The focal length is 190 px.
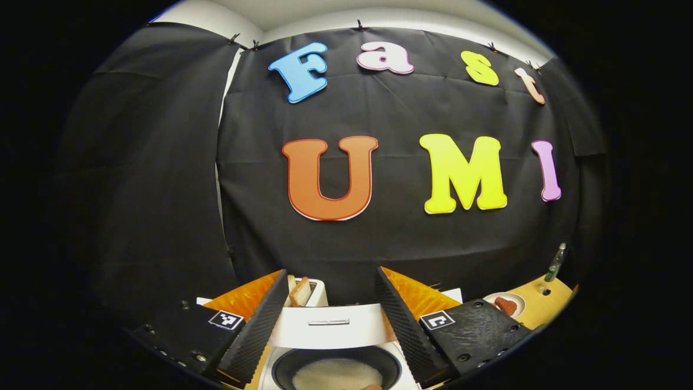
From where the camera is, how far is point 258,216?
58.6 cm

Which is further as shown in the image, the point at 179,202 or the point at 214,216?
the point at 214,216

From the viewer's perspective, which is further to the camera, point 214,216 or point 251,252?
point 251,252

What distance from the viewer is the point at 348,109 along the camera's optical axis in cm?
58.1

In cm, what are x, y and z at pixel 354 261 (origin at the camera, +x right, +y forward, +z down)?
(2.8, 58.0, 24.8)

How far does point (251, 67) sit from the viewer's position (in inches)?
23.10

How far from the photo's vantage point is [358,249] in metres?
0.579

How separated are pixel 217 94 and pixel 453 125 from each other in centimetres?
90.5

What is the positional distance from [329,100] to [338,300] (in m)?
0.817

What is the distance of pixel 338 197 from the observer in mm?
587

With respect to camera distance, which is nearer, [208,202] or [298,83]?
[208,202]

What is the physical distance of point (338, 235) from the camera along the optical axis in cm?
58.2

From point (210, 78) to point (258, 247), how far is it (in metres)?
0.795

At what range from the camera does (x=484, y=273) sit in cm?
51.1

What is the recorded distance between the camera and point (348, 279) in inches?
22.95

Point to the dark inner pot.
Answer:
(337, 371)

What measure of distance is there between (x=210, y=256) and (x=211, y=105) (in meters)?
0.637

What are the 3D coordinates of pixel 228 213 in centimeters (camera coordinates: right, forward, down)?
(-43.3, 58.7, 7.9)
